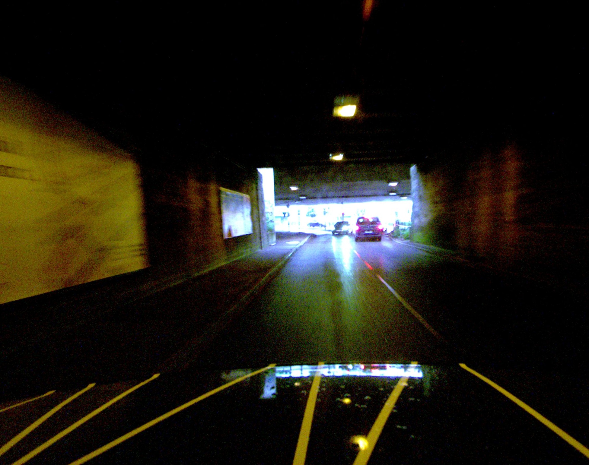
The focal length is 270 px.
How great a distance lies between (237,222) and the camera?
36.9 feet

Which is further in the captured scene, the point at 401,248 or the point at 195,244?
the point at 401,248

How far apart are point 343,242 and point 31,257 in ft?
59.5

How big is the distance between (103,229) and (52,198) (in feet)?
2.93

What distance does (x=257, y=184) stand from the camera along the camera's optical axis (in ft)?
48.8

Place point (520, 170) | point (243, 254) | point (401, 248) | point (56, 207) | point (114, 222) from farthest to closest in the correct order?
1. point (401, 248)
2. point (243, 254)
3. point (520, 170)
4. point (114, 222)
5. point (56, 207)

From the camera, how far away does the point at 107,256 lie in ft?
15.7

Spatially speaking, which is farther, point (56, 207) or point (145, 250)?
point (145, 250)

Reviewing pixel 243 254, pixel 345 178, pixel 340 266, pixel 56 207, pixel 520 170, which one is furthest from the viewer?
pixel 345 178

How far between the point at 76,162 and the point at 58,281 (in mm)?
1696

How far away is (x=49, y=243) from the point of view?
3864 mm

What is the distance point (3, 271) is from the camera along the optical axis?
3.36 m

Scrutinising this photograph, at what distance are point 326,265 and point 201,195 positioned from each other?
5132mm

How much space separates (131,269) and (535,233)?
871 cm

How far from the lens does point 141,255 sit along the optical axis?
219 inches

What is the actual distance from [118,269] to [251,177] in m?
9.63

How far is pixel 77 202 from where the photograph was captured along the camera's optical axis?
4288 mm

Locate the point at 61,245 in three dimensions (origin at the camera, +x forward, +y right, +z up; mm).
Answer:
(4020, -3067, -169)

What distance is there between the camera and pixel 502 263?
725 centimetres

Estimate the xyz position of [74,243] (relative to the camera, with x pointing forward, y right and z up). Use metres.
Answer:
(4.20, -3.05, -0.15)

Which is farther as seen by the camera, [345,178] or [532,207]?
[345,178]

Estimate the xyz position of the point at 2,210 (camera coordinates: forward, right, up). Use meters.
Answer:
(3.39, -3.19, 0.25)

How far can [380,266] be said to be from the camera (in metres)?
9.81
